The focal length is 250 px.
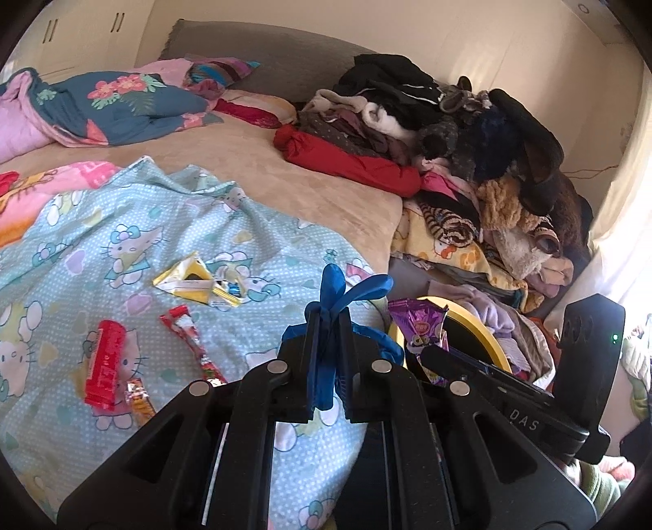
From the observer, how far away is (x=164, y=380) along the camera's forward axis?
0.608 feet

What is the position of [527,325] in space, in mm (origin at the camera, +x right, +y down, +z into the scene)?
(755, 249, 691)

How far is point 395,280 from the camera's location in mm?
905

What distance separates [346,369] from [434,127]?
93.0 cm

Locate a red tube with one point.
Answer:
[105, 363]

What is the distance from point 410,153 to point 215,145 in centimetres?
71.7

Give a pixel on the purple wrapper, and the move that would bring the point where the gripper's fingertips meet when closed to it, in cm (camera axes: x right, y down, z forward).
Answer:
(419, 322), offset (7.3, 1.4, 4.9)

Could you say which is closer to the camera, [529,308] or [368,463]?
[368,463]

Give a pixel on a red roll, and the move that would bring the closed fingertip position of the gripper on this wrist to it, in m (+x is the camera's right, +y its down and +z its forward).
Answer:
(346, 159), offset (0.070, -0.362, 0.648)

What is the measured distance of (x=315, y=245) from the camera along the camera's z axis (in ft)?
1.36

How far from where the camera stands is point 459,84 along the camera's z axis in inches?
40.46

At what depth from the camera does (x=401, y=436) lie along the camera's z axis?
0.05 meters

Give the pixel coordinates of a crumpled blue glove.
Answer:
(352, 294)

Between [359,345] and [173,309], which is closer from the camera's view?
[359,345]

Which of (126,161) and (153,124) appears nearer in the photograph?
(126,161)

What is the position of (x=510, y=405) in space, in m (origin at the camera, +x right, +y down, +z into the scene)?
(0.099, 0.079, 0.090)

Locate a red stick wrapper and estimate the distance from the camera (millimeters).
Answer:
(191,343), 216 millimeters

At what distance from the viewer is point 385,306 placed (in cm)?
39.6

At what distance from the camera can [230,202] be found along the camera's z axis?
0.43 metres

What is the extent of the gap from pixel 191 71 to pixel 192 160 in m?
1.05

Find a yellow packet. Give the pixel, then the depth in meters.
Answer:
(195,281), 0.266 meters

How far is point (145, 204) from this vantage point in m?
0.32

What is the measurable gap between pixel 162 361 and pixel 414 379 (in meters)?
0.24
